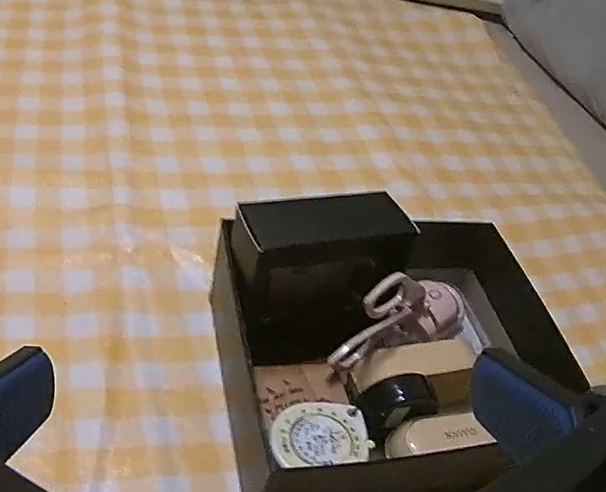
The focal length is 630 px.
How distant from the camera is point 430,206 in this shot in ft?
1.885

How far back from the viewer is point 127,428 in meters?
0.350

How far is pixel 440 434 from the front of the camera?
34.7cm

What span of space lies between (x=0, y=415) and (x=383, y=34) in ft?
2.525

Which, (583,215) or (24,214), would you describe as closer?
(24,214)

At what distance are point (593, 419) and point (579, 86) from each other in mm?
835

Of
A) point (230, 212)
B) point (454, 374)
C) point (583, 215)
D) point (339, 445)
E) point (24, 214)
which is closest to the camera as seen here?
point (339, 445)

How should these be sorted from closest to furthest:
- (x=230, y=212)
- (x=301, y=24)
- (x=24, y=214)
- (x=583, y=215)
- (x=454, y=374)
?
1. (x=454, y=374)
2. (x=24, y=214)
3. (x=230, y=212)
4. (x=583, y=215)
5. (x=301, y=24)

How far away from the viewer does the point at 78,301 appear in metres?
0.410

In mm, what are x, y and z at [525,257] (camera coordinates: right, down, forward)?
(205, 12, 556)

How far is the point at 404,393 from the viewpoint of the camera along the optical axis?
1.174 feet

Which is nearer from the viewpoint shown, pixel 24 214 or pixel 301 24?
pixel 24 214

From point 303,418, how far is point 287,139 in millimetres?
324

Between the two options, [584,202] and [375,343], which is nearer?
[375,343]

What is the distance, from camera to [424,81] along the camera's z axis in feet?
2.437

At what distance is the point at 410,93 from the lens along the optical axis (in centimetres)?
71.3

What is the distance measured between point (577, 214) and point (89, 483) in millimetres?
534

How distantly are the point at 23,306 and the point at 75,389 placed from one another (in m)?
0.076

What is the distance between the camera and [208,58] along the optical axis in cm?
66.3

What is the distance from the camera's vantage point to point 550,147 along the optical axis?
715 millimetres

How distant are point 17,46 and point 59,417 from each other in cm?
42.2

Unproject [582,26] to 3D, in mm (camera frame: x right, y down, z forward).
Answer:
(411, -310, 814)

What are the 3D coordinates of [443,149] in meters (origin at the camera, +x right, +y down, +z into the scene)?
(0.148, -0.100, 0.647)
